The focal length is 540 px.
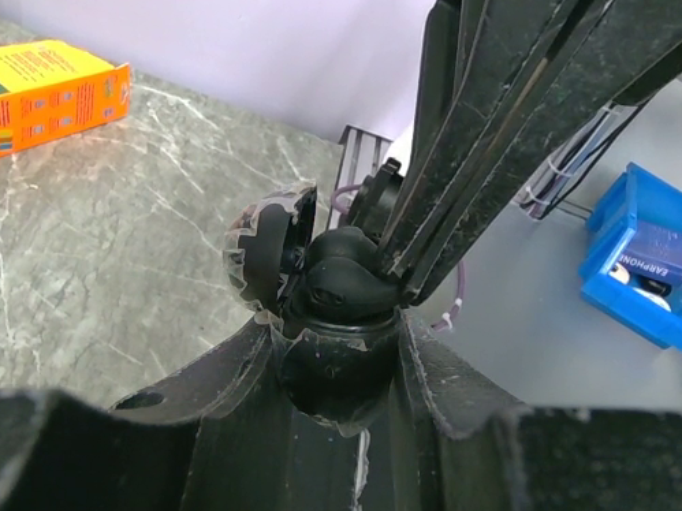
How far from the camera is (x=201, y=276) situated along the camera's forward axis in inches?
19.88

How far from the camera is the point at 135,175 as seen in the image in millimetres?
567

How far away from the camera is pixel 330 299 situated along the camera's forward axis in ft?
0.343

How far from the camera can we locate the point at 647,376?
618mm

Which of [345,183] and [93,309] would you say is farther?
[345,183]

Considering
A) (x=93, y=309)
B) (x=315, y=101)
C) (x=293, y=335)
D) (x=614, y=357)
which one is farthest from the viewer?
(x=315, y=101)

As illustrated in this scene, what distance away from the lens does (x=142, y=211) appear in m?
0.538

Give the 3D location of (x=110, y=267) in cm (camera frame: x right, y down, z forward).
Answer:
(-20.2, 1.0, 47.9)

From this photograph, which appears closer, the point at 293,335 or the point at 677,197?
the point at 293,335

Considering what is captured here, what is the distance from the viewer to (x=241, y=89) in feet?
2.456

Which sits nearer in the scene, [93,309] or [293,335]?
[293,335]

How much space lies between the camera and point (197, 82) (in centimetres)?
75.1

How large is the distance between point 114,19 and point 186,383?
75.6 centimetres

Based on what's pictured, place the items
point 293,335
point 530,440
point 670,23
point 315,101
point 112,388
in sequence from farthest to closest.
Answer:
point 315,101 → point 112,388 → point 293,335 → point 670,23 → point 530,440

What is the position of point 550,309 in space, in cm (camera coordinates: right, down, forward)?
(25.6, 6.6, 64.2)

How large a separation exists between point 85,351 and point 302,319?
36.9 cm

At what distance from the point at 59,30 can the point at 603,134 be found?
29.29 inches

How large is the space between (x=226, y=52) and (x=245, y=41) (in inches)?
1.28

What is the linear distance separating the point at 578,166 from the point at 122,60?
646 millimetres

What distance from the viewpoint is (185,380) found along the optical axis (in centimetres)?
8.3

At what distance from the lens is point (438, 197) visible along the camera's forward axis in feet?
0.322

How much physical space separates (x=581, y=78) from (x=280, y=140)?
639mm

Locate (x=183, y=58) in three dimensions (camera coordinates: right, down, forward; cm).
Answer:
(-21.3, -26.9, 72.9)
